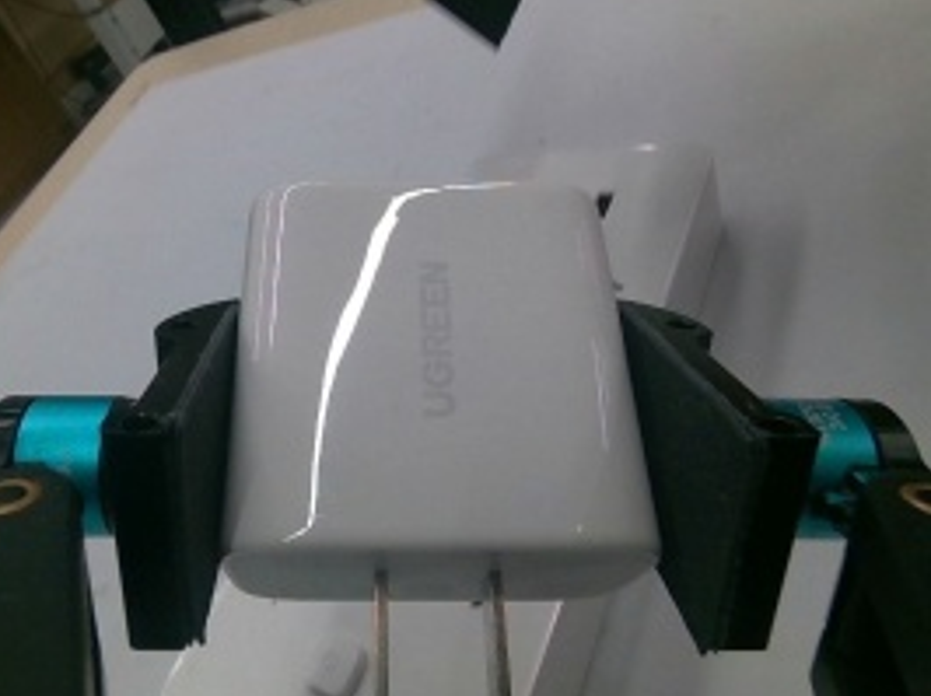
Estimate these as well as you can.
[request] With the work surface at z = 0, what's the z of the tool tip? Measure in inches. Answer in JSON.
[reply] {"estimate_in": 4.1}
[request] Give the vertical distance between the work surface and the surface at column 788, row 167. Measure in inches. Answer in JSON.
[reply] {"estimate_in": 0.0}
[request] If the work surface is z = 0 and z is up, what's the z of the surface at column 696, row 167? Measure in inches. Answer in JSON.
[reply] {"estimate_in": 1.2}
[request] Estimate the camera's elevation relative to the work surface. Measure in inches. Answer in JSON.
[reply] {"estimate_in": 7.4}
